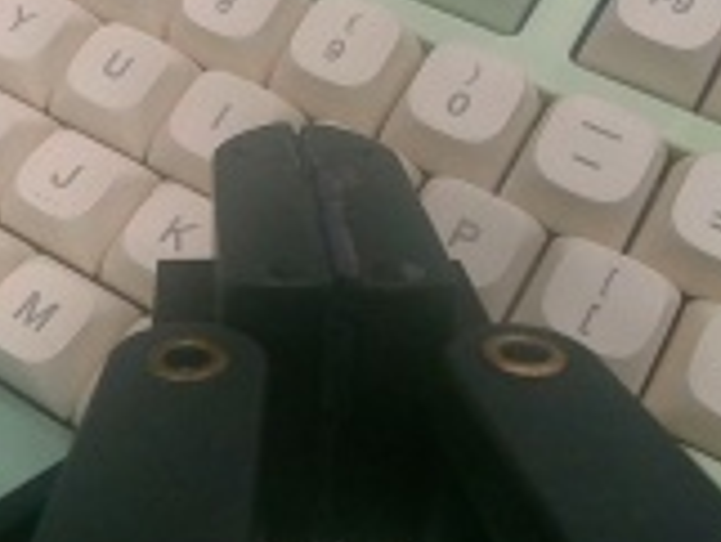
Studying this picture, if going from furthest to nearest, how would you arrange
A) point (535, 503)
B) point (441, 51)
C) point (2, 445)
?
1. point (441, 51)
2. point (2, 445)
3. point (535, 503)

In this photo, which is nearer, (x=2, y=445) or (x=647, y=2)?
(x=2, y=445)

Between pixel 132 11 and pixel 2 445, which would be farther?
pixel 132 11

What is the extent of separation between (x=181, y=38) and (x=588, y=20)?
62 mm

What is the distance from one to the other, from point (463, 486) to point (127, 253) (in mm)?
73

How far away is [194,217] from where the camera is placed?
132 millimetres

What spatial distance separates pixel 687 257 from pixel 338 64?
0.174ft

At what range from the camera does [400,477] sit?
81mm

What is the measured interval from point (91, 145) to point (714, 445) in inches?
3.55

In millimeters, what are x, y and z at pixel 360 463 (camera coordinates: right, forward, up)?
(0, 80, -15)

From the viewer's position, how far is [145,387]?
0.068 metres

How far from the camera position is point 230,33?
0.466 ft

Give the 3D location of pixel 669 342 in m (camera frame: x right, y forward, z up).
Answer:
(0.038, 0.129, -0.009)

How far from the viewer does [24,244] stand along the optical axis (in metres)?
0.132

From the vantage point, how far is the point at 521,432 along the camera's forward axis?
65 millimetres

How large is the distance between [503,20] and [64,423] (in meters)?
0.088

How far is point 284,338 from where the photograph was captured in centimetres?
7.6

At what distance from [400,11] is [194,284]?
80mm

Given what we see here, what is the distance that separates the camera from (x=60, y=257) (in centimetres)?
13.3

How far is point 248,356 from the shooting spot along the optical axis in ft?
0.235

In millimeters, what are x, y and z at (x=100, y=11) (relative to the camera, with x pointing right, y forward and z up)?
(-42, 150, 42)

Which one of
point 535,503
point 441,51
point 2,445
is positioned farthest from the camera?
point 441,51

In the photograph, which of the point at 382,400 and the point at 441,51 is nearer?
the point at 382,400
